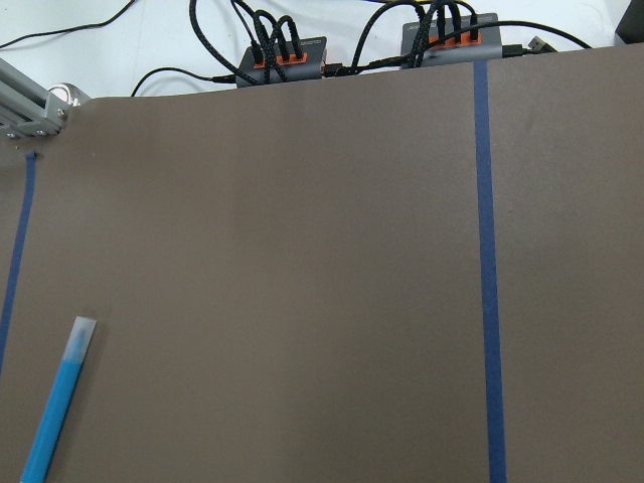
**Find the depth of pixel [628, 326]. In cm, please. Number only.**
29.3

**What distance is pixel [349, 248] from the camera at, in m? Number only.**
0.348

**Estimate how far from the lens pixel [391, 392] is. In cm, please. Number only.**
31.6

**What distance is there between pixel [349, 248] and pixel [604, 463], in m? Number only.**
0.209

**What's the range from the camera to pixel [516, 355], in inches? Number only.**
11.9

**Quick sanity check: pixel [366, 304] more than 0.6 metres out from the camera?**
no

